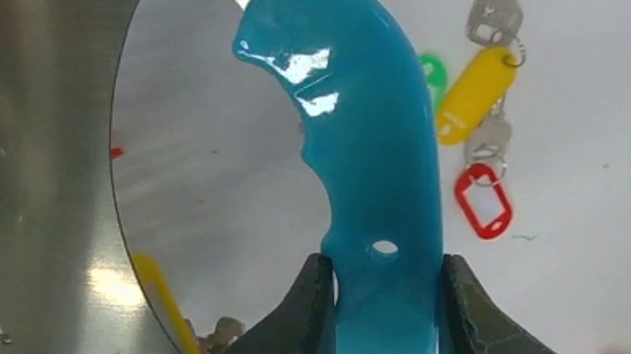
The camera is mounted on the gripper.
**Question:** Is the red tag near <483, 199> under 5 cm wide? Answer in JSON.
**Answer:** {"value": true}

**Question:** If the robot picked up the yellow-tagged key near <486, 79>, which way would it have to carry it in the image to reach the silver key near <493, 25>, down or up? Answer in JSON.
**Answer:** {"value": "up"}

**Question:** left or right: which way must the silver key near <493, 25> shift to be centred horizontally in the frame? Answer in JSON.
**Answer:** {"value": "left"}

**Question:** With respect to the picture, does the silver key near <493, 25> head down or up to reach the red tag near <483, 199>? Answer in JSON.
**Answer:** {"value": "down"}

